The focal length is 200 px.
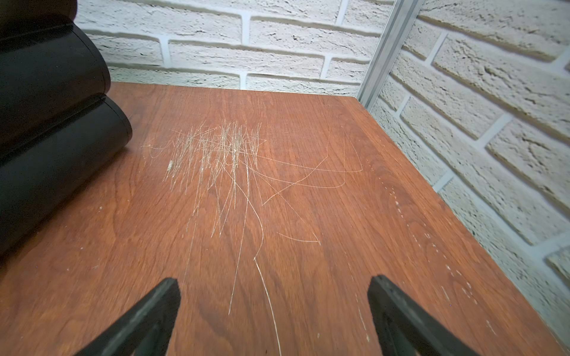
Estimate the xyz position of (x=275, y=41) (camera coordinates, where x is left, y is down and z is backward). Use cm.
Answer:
(0.3, -25.2, -40.5)

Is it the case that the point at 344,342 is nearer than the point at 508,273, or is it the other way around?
the point at 344,342

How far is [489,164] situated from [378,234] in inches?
7.49

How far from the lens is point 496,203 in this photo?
25.1cm

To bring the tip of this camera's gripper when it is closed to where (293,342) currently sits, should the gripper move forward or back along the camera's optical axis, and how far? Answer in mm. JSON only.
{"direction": "forward", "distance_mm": 41}

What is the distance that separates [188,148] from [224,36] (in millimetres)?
249

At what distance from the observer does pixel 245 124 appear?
31.1 centimetres

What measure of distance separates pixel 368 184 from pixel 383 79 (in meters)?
0.29

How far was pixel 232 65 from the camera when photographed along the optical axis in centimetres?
41.4

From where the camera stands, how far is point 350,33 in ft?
1.35

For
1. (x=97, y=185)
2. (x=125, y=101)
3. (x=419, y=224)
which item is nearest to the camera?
(x=97, y=185)

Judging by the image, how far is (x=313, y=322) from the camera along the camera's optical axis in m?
0.15

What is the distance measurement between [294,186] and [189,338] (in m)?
0.16

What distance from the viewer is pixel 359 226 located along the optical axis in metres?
0.21

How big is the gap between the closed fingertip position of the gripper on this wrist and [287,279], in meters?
0.07

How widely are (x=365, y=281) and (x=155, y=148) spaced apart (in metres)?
0.27

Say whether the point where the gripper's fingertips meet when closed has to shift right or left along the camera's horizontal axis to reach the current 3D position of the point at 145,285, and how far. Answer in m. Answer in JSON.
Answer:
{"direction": "left", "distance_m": 0.100}

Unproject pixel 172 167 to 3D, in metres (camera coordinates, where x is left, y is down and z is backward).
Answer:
(0.122, -0.009, -0.233)

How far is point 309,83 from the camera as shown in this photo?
1.524 ft

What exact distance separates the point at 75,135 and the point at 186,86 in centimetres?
24.1

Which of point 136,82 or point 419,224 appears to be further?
point 136,82

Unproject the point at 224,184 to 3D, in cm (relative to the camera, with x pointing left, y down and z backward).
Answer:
(5.9, 1.0, -22.4)

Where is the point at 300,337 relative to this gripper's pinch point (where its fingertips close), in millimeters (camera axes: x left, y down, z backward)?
(-16, 54, -44)

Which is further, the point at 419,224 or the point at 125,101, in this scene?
the point at 125,101

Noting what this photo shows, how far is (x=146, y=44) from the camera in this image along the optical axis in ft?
1.15

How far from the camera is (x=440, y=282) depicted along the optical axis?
18.3 centimetres

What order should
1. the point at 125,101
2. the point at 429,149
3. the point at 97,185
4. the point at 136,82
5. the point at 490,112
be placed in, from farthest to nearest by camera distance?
the point at 136,82
the point at 429,149
the point at 125,101
the point at 490,112
the point at 97,185
